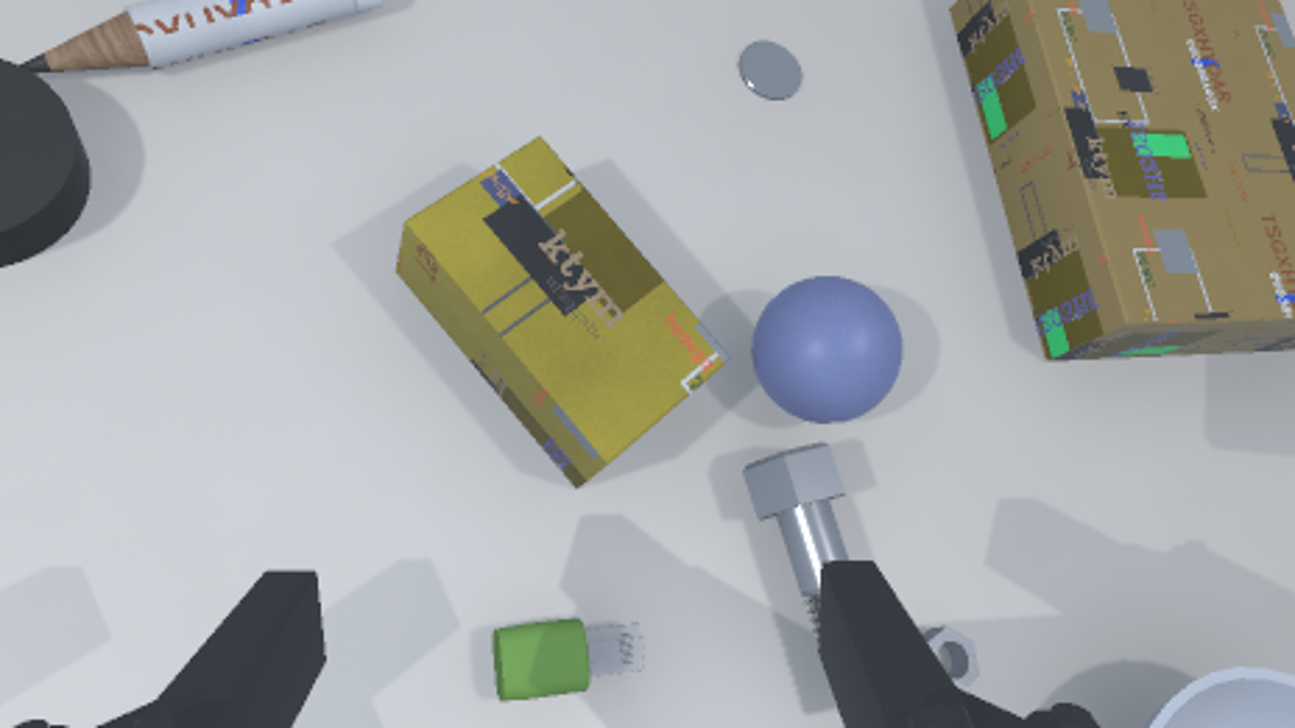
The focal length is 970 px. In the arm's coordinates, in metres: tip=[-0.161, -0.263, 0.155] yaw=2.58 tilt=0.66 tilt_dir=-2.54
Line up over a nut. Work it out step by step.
Nut: at (958, 654)
Going straight down, the gripper lands at: (481, 641)
Offset right in the picture ≈ 0.137 m
Offset up in the picture ≈ -0.004 m
Picture right, in the arm's axes = (cos(yaw), sin(yaw)) = (cos(2.58), sin(2.58)) = (-0.846, 0.533)
Picture up, in the arm's axes = (-sin(yaw), cos(yaw)) = (-0.533, -0.846)
Move = offset right × picture right + offset up × picture up = 0.137 × (-0.846, 0.533) + (-0.004) × (-0.533, -0.846) = (-0.114, 0.076) m
Goal = tip + move = (-0.161, -0.263) + (-0.114, 0.076) = (-0.275, -0.187) m
Length of the move = √((-0.114)² + 0.076²) = 0.137 m
Lined up to begin with (within 0.02 m)? 0.137 ≥ 0.02, so no
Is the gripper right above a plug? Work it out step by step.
Plug: at (562, 656)
Going straight down, the gripper lands at: (481, 641)
Offset right in the picture ≈ 0.019 m
Offset up in the picture ≈ -0.004 m
Picture right, in the arm's axes = (cos(yaw), sin(yaw)) = (cos(2.58), sin(2.58)) = (-0.846, 0.533)
Picture up, in the arm's axes = (-sin(yaw), cos(yaw)) = (-0.533, -0.846)
Move = offset right × picture right + offset up × picture up = 0.019 × (-0.846, 0.533) + (-0.004) × (-0.533, -0.846) = (-0.014, 0.014) m
Goal = tip + move = (-0.161, -0.263) + (-0.014, 0.014) = (-0.175, -0.249) m
Length of the move = √((-0.014)² + 0.014²) = 0.01980 m
Lined up (within 0.02 m)? 0.01980 < 0.02, so yes
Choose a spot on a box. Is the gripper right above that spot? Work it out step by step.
Box: at (556, 308)
Going straight down, the gripper lands at: (481, 641)
Offset right in the picture ≈ 0.012 m
Offset up in the picture ≈ 0.079 m
Picture right, in the arm's axes = (cos(yaw), sin(yaw)) = (cos(2.58), sin(2.58)) = (-0.846, 0.533)
Picture up, in the arm's axes = (-sin(yaw), cos(yaw)) = (-0.533, -0.846)
Move = offset right × picture right + offset up × picture up = 0.012 × (-0.846, 0.533) + 0.079 × (-0.533, -0.846) = (-0.052, -0.060) m
Goal = tip + move = (-0.161, -0.263) + (-0.052, -0.060) = (-0.213, -0.323) m
Length of the move = √((-0.052)² + (-0.060)²) = 0.079 m
Lined up (within 0.02 m)? 0.079 ≥ 0.02, so no
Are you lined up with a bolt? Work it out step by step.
Bolt: at (802, 511)
Going straight down, the gripper lands at: (481, 641)
Offset right in the picture ≈ 0.084 m
Offset up in the picture ≈ 0.033 m
Picture right, in the arm's axes = (cos(yaw), sin(yaw)) = (cos(2.58), sin(2.58)) = (-0.846, 0.533)
Picture up, in the arm's axes = (-sin(yaw), cos(yaw)) = (-0.533, -0.846)
Move = offset right × picture right + offset up × picture up = 0.084 × (-0.846, 0.533) + 0.033 × (-0.533, -0.846) = (-0.089, 0.017) m
Goal = tip + move = (-0.161, -0.263) + (-0.089, 0.017) = (-0.250, -0.246) m
Length of the move = √((-0.089)² + 0.017²) = 0.091 m
Lined up (within 0.02 m)? 0.091 ≥ 0.02, so no
